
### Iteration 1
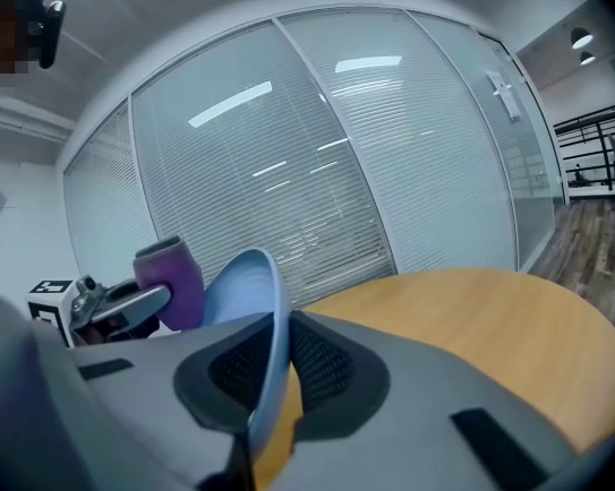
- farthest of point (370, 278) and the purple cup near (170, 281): point (370, 278)
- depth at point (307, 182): 0.742 m
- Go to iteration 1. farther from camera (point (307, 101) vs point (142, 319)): point (307, 101)

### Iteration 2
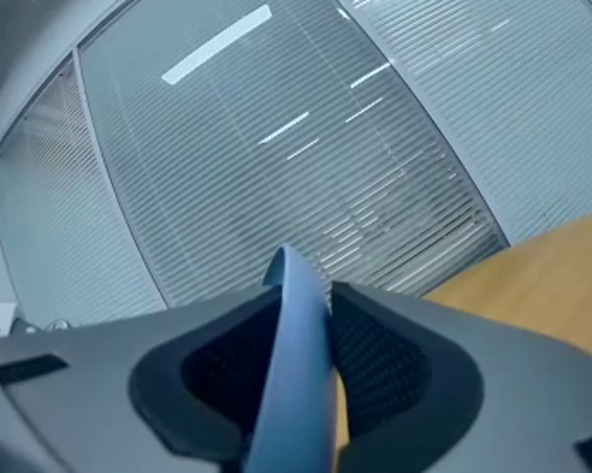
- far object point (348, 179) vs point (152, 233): point (152, 233)
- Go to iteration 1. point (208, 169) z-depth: 0.702 m
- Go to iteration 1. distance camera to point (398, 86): 0.668 m
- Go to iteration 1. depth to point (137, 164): 0.642 m
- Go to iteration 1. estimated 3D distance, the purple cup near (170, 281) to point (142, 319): 0.059 m
